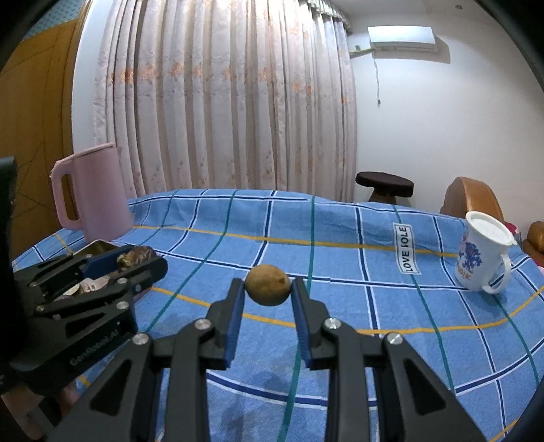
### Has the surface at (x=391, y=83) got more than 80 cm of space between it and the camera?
Yes.

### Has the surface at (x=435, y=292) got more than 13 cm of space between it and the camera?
Yes.

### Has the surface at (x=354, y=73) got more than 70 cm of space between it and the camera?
Yes.

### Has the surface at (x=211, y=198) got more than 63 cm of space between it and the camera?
No.

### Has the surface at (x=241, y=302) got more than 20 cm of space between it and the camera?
No.

